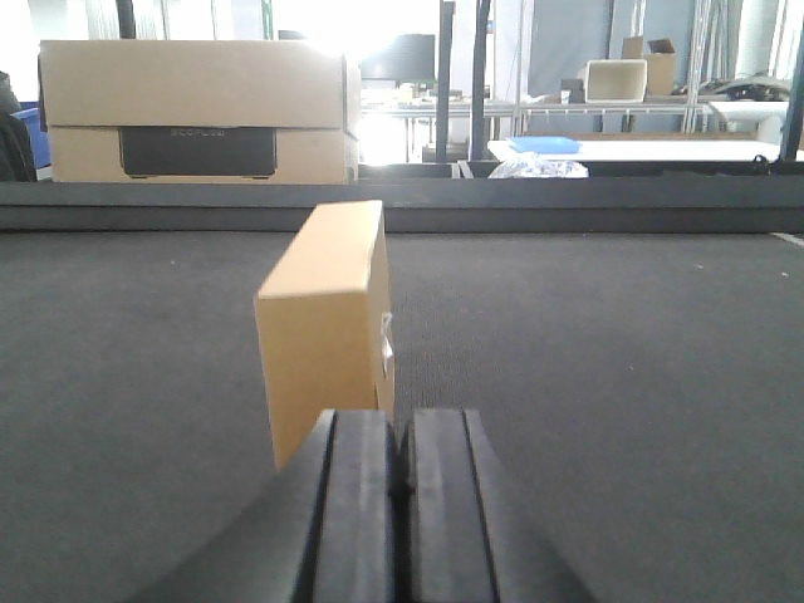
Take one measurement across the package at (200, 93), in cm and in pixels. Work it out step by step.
Real size ≈ 20.9 cm
Edge pixels: (200, 42), (200, 181)
Apparent size = 181 - 42 = 139 px
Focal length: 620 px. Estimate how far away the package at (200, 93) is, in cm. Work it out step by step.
Depth = focal length · real size / apparent size = 620 · 20.9 / 139 = 93.2 cm
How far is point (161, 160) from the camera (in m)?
0.979
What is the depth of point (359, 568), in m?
0.078
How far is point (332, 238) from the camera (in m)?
0.403
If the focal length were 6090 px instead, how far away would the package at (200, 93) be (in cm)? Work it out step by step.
Depth = focal length · real size / apparent size = 6090 · 20.9 / 139 = 915.7 cm
